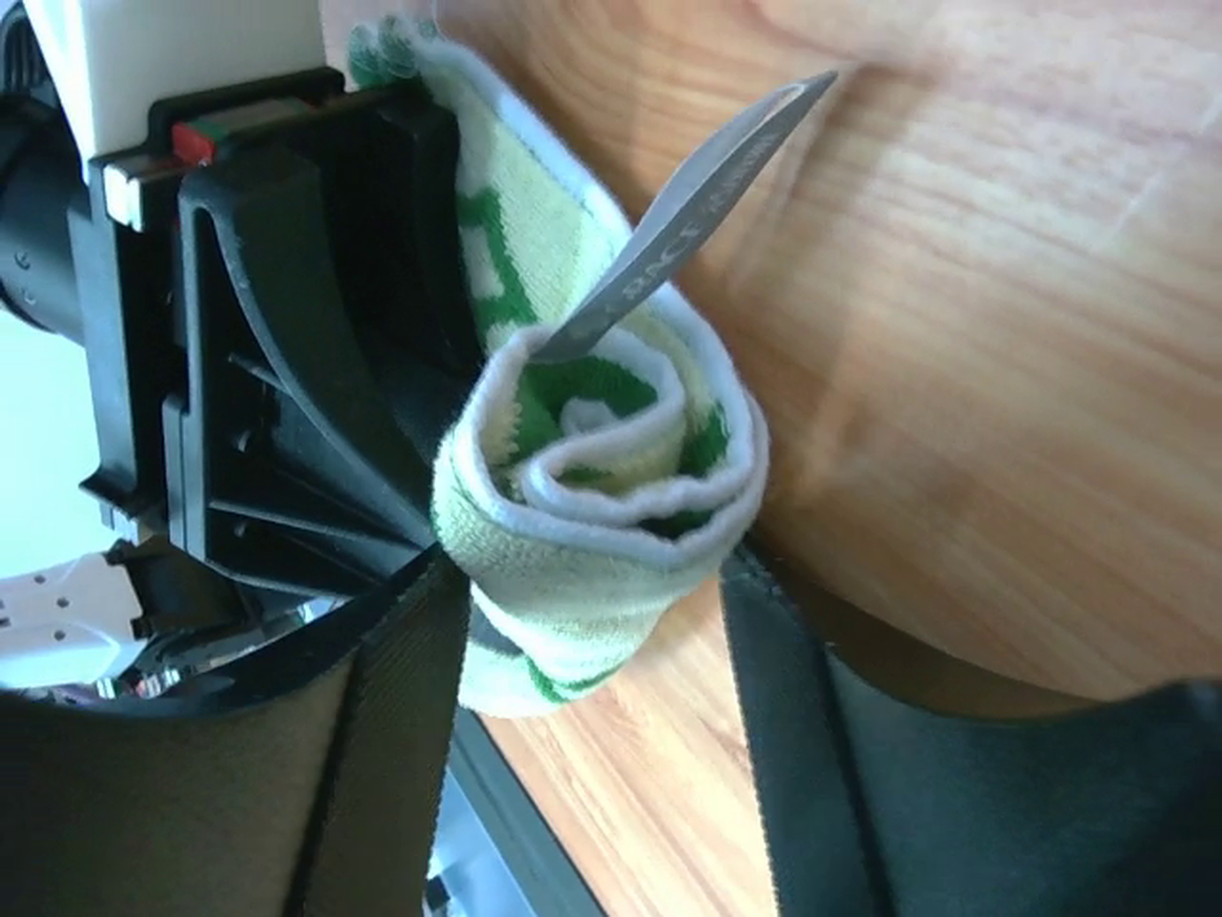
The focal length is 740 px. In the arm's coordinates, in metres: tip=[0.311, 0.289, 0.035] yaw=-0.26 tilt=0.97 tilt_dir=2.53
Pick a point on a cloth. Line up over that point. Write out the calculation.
Cloth: at (600, 476)
Spot straight below the gripper: (684, 514)
Offset right in the image ≈ 0.016 m, ignoring height (the point only appears left of the landing spot because of the viewpoint)
Offset up in the image ≈ 0.033 m
Image right, in the arm's axes = (cos(yaw), sin(yaw)) = (cos(-0.26), sin(-0.26)) = (0.966, -0.257)
Image up, in the arm's axes = (-sin(yaw), cos(yaw)) = (0.257, 0.966)
Move = offset right · image right + offset up · image up = 0.016 · (0.966, -0.257) + 0.033 · (0.257, 0.966) = (0.024, 0.028) m
Goal = tip + move = (0.311, 0.289) + (0.024, 0.028) = (0.335, 0.317) m
Distance to move = √(0.024² + 0.028²) = 0.037 m
Lined up to begin with (within 0.02 m)? 0.037 ≥ 0.02, so no
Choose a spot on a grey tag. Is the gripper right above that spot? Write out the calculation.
Grey tag: at (715, 176)
Spot straight below the gripper: (684, 514)
Offset right in the image ≈ 0.016 m
Offset up in the image ≈ 0.076 m
Image right, in the arm's axes = (cos(yaw), sin(yaw)) = (cos(-0.26), sin(-0.26)) = (0.966, -0.257)
Image up, in the arm's axes = (-sin(yaw), cos(yaw)) = (0.257, 0.966)
Move = offset right · image right + offset up · image up = 0.016 · (0.966, -0.257) + 0.076 · (0.257, 0.966) = (0.035, 0.069) m
Goal = tip + move = (0.311, 0.289) + (0.035, 0.069) = (0.346, 0.358) m
Distance to move = √(0.035² + 0.069²) = 0.077 m
Lined up (within 0.02 m)? 0.077 ≥ 0.02, so no
